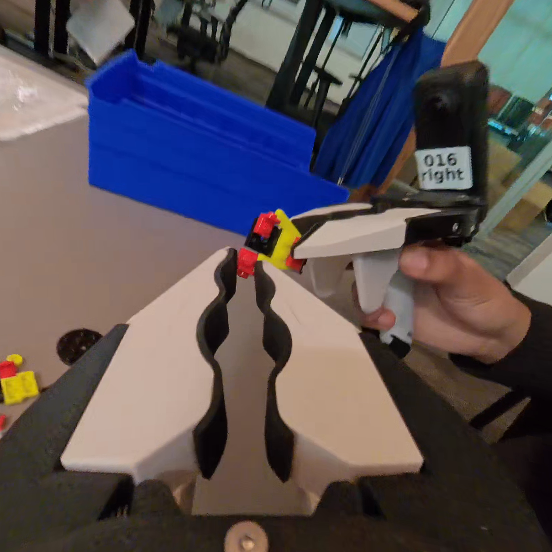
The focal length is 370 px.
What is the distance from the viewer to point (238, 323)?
32.9 cm

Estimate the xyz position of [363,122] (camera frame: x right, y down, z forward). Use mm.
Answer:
(388, -683, 1741)

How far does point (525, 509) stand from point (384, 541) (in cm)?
2.7

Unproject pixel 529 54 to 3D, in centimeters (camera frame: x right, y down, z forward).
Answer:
(314.8, -273.2, 500.6)

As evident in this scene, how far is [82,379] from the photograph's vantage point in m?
0.076

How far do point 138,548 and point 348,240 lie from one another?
6.48 inches

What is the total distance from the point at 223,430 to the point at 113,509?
0.147m

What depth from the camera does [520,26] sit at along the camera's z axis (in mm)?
4898

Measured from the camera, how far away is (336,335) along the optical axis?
0.310ft

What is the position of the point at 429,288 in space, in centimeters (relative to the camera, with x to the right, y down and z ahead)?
(11.2, 1.2, 27.9)

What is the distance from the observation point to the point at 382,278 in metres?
0.227

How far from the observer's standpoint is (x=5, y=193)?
326 millimetres

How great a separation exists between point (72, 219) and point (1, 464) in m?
0.327

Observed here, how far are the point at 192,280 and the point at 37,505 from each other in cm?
7.0

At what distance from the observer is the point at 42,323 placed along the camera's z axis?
242mm

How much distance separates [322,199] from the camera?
0.419 metres

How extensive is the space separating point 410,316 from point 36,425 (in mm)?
258

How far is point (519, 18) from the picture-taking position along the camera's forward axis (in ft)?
15.970
